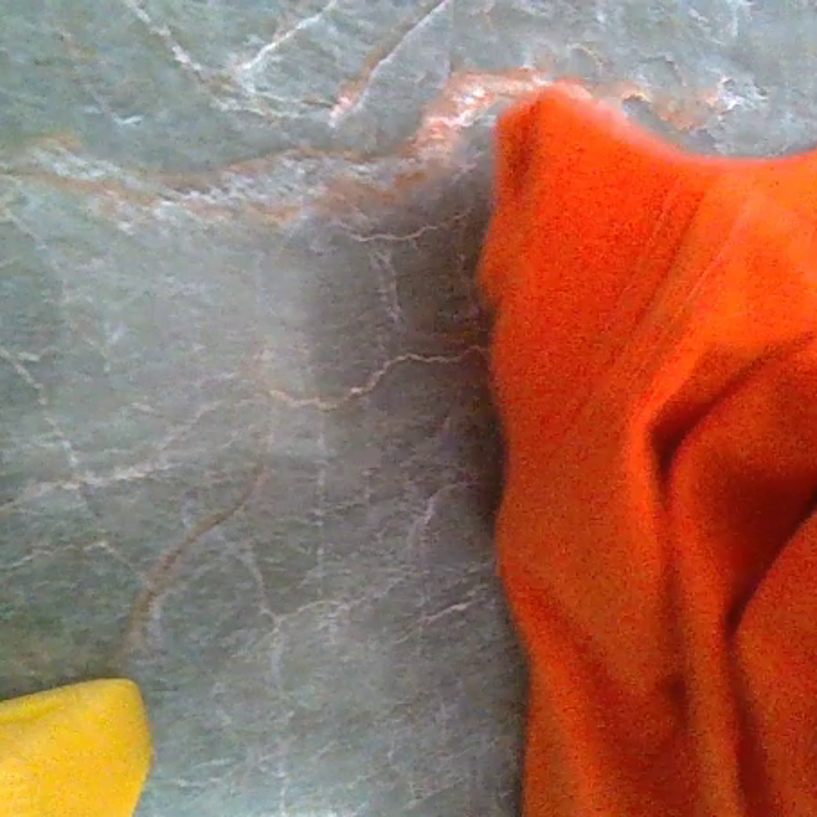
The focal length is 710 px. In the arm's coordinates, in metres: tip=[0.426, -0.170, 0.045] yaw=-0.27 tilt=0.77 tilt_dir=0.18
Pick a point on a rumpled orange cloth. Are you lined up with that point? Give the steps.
Rumpled orange cloth: at (704, 522)
Spot straight below the gripper: (370, 627)
Offset right in the picture ≈ 0.042 m
Offset up in the picture ≈ 0.017 m
Picture right, in the arm's axes = (cos(yaw), sin(yaw)) = (cos(-0.27), sin(-0.27)) = (0.964, -0.267)
Picture up, in the arm's axes = (-sin(yaw), cos(yaw)) = (0.267, 0.964)
Move = offset right · picture right + offset up · picture up = 0.042 · (0.964, -0.267) + 0.017 · (0.267, 0.964) = (0.045, 0.005) m
Target = tip + move = (0.426, -0.170) + (0.045, 0.005) = (0.471, -0.165) m
Length of the move = √(0.045² + 0.005²) = 0.045 m
Lined up (within 0.02 m)? 0.045 ≥ 0.02, so no
